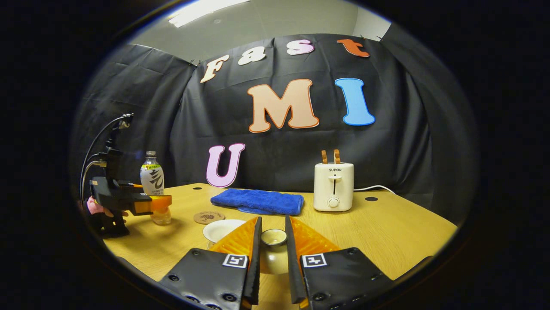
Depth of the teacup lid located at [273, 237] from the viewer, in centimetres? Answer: 10.8 cm
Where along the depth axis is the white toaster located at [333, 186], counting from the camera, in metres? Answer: 0.379 m
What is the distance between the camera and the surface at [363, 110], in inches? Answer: 20.9 in
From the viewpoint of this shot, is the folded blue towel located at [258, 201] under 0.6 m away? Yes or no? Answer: yes
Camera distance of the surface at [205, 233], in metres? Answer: 0.165 m
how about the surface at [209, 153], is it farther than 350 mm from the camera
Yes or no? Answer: yes
